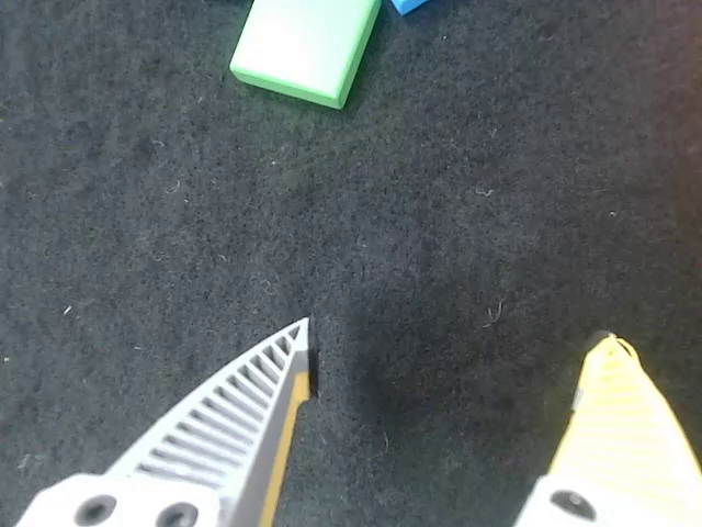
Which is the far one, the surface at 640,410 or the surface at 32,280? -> the surface at 32,280
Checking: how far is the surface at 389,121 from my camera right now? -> 14.4 cm
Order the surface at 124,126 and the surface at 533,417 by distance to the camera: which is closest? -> the surface at 533,417
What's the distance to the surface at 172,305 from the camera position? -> 15.0 cm
